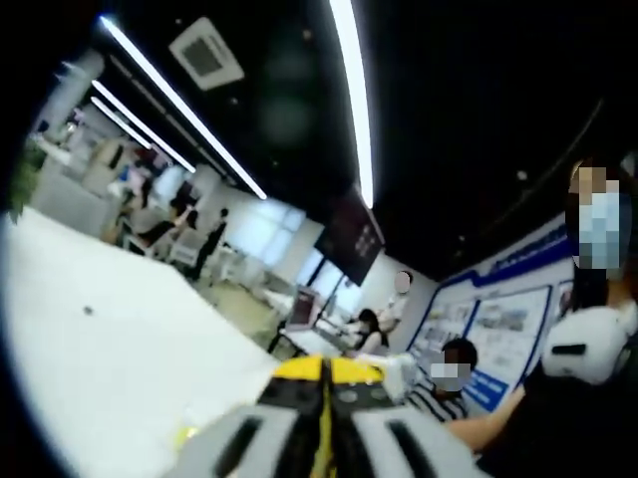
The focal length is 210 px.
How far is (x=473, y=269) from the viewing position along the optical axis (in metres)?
2.72

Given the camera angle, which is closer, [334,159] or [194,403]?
[194,403]

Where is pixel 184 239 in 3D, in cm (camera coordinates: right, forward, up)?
(-191.9, 231.2, 26.0)

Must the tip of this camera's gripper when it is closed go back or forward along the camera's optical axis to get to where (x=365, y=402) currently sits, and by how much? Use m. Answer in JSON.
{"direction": "back", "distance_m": 0.062}

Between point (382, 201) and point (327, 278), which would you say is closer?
point (382, 201)

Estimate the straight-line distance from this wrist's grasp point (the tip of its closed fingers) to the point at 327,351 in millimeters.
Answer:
959

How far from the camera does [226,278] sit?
9.511 ft

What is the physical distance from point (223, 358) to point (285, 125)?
3.19 m

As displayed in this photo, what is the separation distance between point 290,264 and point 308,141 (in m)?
2.83

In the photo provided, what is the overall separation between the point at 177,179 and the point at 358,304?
540.6 centimetres

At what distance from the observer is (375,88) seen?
1476 millimetres

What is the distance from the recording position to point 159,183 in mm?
3608

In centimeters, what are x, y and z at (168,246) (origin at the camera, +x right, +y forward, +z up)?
(-229.9, 236.8, 18.0)

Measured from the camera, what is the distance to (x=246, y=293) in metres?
4.39

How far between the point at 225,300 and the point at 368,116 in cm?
329.7

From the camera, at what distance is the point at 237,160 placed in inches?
160.45

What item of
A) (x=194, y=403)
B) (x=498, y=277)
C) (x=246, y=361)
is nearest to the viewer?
(x=194, y=403)

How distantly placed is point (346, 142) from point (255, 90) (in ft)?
5.05

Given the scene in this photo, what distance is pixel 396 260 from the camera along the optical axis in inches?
183.37

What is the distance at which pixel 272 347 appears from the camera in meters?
1.03

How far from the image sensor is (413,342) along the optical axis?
3.52 meters

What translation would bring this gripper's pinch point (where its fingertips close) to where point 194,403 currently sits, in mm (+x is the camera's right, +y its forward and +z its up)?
(-297, 186, -276)

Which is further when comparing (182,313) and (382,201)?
(382,201)

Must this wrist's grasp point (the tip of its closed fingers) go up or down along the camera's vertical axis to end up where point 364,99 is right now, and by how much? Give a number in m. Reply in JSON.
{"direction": "up", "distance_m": 1.339}

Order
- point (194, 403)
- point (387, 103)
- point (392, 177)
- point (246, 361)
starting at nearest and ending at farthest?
point (194, 403)
point (246, 361)
point (387, 103)
point (392, 177)

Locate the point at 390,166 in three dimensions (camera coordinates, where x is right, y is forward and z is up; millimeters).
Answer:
(825, 2501, 1226)

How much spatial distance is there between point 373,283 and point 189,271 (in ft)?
11.85
